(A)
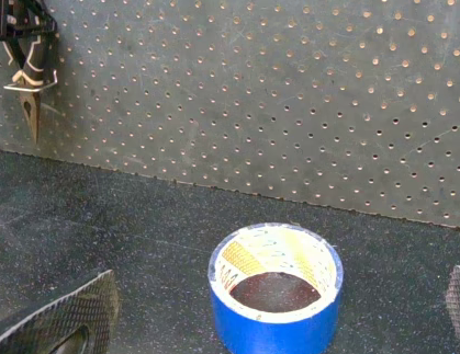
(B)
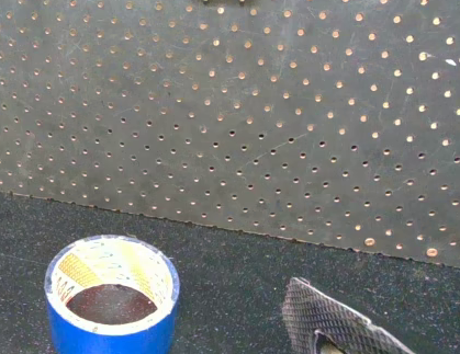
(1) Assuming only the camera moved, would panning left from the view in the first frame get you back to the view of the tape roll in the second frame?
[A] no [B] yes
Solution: A
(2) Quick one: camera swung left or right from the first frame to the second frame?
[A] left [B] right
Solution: B
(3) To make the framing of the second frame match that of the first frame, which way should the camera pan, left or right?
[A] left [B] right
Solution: A
